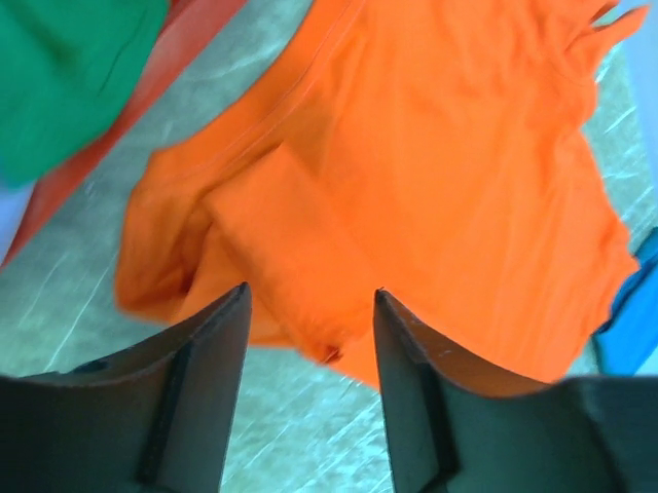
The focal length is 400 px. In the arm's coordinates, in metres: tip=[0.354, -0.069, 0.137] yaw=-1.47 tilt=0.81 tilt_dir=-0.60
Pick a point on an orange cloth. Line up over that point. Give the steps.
Orange cloth: at (407, 156)
Going straight down, the gripper lands at: (212, 232)
Gap right in the image ≈ 0.157 m
Gap up in the image ≈ 0.038 m
Image right, in the arm's axes = (cos(yaw), sin(yaw)) = (cos(-1.47), sin(-1.47)) = (0.101, -0.995)
Image up, in the arm's axes = (-sin(yaw), cos(yaw)) = (0.995, 0.101)
Move = gap right · image right + gap up · image up = 0.157 · (0.101, -0.995) + 0.038 · (0.995, 0.101) = (0.054, -0.152) m
Goal = tip + move = (0.354, -0.069) + (0.054, -0.152) = (0.408, -0.221) m
Length of the move = √(0.054² + (-0.152)²) = 0.161 m
Lined up to begin with (within 0.02 m)? 0.161 ≥ 0.02, so no
